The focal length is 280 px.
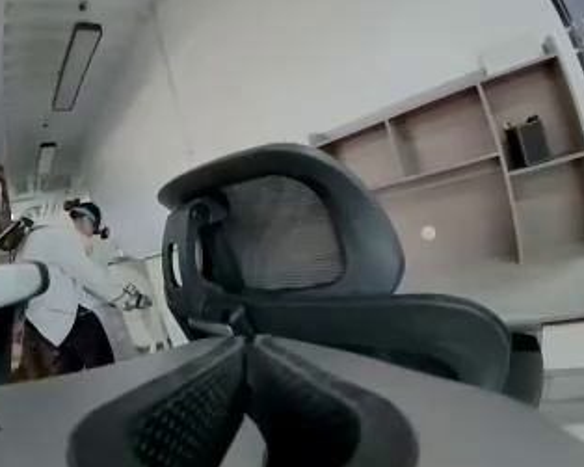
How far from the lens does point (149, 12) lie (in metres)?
1.68

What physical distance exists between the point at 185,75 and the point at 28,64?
5.295 feet

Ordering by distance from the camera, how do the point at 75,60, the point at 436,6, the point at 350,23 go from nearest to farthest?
the point at 436,6
the point at 350,23
the point at 75,60

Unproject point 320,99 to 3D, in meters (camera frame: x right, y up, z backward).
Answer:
(0.141, 0.594, -1.179)

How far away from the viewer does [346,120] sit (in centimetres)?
114.2

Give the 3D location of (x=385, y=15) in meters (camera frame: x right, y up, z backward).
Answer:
(0.397, 0.830, -0.903)

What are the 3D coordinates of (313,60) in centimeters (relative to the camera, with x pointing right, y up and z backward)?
(11.6, 77.4, -113.6)

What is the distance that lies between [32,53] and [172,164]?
1643mm

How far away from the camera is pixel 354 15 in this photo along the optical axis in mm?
966

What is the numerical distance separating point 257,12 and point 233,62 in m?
0.31

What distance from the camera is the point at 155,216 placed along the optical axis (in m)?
2.34

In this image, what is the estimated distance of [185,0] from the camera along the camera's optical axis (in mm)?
1451

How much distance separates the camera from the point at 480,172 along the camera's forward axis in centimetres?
88.4

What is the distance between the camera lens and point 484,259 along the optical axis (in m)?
0.95

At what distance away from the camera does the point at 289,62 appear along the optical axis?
120.3 cm

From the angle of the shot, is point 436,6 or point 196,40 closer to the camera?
point 436,6

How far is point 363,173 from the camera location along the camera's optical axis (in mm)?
1121

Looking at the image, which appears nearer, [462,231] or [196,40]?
[462,231]

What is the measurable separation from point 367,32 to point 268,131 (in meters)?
0.67

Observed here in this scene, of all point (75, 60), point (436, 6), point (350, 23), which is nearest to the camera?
point (436, 6)

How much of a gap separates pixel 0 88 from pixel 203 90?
1.88 m

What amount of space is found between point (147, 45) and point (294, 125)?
164.6 centimetres
